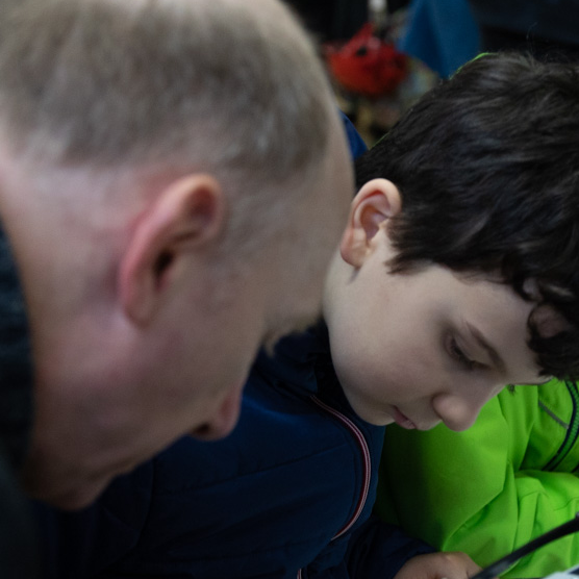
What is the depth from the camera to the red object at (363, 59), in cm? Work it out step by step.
Edges: (343, 43), (394, 90)
Actual size parallel to the image plane ≈ 23.6 cm
Size in pixels = √((394 − 343)² + (90 − 43)²) = 69 px
Focal length ≈ 1340 px
Distance from the camera = focal length × actual size ÷ size in pixels = 1340 × 23.6 ÷ 69 = 458.3 cm
